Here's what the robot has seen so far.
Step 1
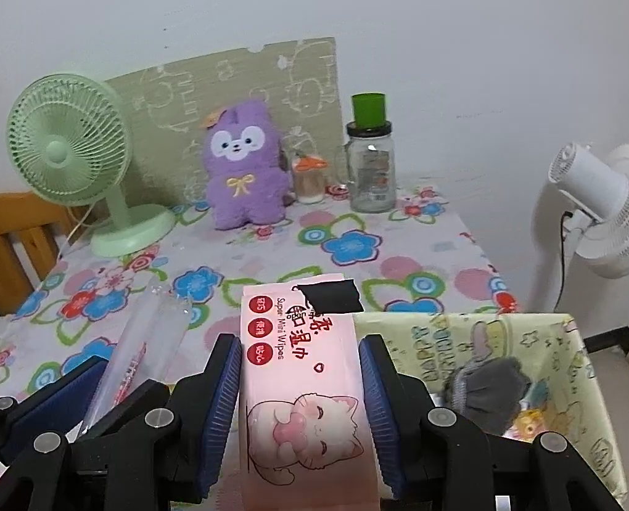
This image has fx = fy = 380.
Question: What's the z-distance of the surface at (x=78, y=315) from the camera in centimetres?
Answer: Roughly 45.9 centimeters

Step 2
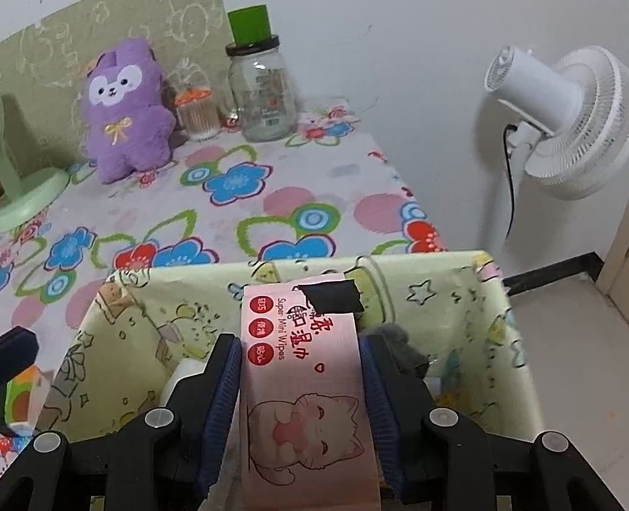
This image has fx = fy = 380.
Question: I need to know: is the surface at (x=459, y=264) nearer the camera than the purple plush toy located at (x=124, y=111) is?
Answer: Yes

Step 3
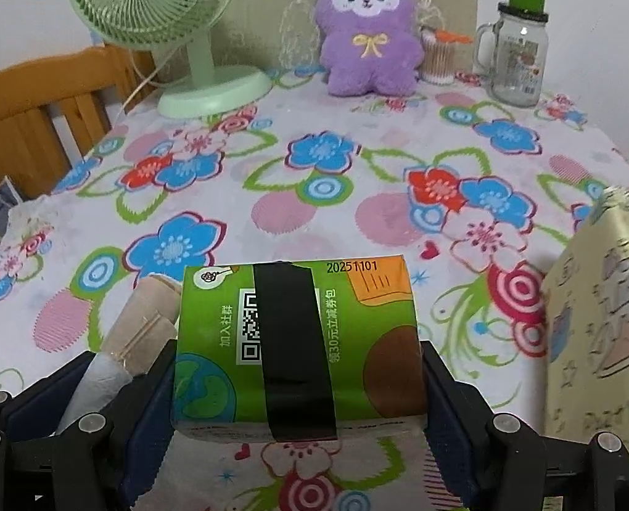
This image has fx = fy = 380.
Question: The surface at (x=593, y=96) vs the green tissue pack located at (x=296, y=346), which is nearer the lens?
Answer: The green tissue pack located at (x=296, y=346)

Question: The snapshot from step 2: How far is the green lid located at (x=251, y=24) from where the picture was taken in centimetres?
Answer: Roughly 41.1 centimeters

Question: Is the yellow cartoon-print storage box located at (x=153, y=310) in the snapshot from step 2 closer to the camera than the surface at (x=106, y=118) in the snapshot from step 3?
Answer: Yes

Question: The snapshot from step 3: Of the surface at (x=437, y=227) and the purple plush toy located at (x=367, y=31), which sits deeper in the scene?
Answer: The purple plush toy located at (x=367, y=31)

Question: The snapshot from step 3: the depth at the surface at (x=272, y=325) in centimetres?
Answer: Roughly 10.6 centimeters

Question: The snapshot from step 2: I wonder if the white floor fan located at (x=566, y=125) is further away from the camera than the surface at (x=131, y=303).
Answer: Yes

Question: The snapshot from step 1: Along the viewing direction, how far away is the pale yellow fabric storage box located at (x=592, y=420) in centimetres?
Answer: Roughly 16.8 centimeters

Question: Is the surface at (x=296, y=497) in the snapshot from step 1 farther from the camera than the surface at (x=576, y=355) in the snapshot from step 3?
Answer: No

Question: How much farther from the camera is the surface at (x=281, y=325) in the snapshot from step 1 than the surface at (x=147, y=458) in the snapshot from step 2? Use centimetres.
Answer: 6.7 centimeters

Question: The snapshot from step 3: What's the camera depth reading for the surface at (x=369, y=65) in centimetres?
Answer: Roughly 44.3 centimeters

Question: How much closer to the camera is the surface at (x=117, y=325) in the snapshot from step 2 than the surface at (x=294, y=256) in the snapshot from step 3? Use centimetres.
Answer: 9.3 centimeters

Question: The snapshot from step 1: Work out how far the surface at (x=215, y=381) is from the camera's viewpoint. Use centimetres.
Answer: Roughly 9.3 centimeters

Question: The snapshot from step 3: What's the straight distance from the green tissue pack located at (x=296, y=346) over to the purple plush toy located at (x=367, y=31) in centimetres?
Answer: Roughly 45.6 centimeters

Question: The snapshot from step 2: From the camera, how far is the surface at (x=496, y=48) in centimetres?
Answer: Roughly 59.4 centimeters

